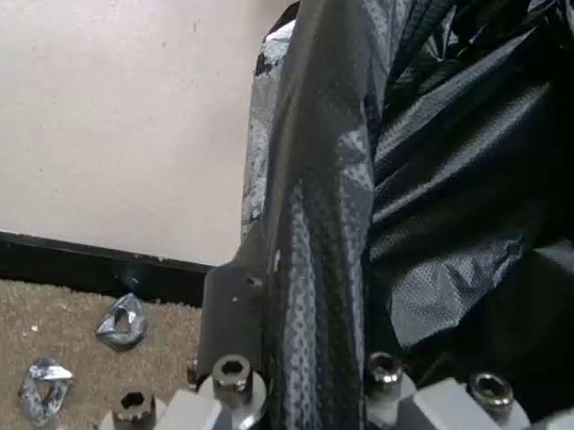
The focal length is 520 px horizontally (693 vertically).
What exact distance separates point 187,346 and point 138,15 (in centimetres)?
31.2

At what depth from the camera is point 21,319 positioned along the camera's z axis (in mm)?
565

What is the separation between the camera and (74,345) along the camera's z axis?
1.888 feet

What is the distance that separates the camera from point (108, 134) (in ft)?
1.712

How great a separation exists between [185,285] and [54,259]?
0.526 feet

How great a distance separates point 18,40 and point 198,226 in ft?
0.830

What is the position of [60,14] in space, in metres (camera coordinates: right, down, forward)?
(-0.201, -0.134, 0.443)

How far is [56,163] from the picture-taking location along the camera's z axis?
20.79 inches

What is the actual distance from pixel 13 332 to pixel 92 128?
0.200 metres

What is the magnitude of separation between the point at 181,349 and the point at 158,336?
3.1cm

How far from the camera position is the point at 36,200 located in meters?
0.548

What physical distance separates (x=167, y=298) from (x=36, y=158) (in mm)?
214

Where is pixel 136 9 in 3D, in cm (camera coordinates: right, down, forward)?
(-13.5, -14.0, 45.7)

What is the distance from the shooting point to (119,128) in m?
0.522

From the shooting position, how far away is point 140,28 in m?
0.467

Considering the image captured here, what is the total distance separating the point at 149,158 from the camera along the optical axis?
0.550 metres

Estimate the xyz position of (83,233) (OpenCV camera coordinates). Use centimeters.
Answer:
(-23.7, 1.6, 58.7)

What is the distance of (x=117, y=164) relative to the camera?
21.45 inches
